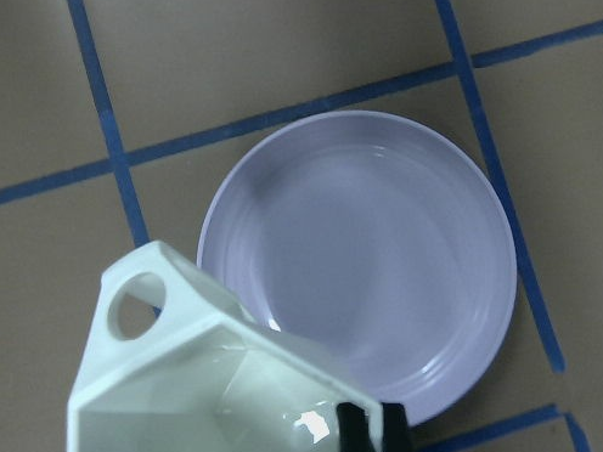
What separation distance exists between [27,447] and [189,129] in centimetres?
23.0

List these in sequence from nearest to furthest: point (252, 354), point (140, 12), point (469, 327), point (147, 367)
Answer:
point (147, 367), point (252, 354), point (469, 327), point (140, 12)

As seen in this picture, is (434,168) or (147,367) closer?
(147,367)

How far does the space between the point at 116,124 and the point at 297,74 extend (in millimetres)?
125

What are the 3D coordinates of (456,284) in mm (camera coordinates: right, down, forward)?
(102, 39, 366)

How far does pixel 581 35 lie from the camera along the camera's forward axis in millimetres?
380

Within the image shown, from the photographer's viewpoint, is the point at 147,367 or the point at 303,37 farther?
the point at 303,37

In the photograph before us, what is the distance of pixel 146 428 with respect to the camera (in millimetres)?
181

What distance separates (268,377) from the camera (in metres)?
0.20

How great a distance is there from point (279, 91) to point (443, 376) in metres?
0.22

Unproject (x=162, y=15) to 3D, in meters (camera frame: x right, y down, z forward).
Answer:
(-0.094, -0.143, 0.386)

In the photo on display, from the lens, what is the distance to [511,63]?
14.96 inches

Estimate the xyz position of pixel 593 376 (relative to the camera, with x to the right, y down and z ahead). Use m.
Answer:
(0.196, 0.101, 0.365)

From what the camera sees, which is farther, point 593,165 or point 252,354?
point 593,165

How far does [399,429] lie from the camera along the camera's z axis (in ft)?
0.45

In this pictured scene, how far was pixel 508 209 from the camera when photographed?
0.37m

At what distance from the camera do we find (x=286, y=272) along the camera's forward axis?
0.37 metres

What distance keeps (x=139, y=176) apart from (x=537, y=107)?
0.898 feet

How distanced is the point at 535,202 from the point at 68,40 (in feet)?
1.09

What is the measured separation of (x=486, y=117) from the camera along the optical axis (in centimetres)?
37.8

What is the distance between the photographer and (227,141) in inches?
14.96

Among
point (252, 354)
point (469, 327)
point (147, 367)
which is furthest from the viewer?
point (469, 327)
